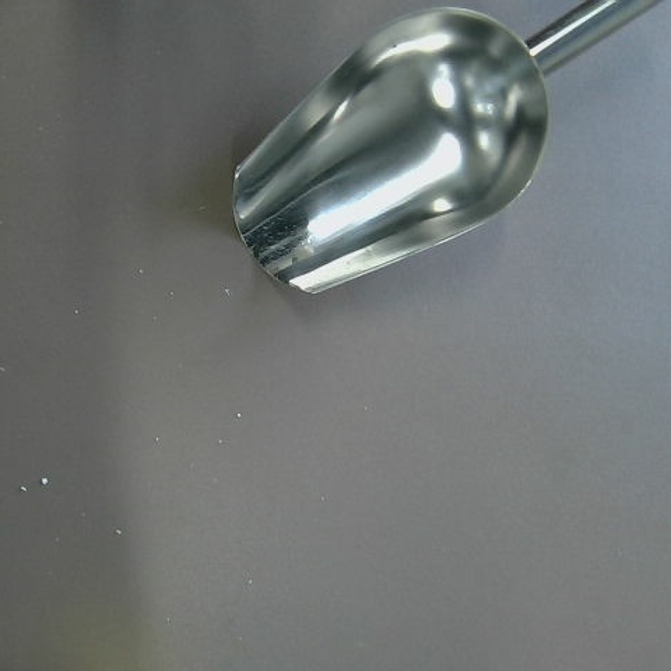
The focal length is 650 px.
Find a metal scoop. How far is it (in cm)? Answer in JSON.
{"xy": [393, 148], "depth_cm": 30.0}
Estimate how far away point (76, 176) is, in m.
0.317
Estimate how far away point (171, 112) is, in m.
0.318
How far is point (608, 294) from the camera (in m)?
0.339
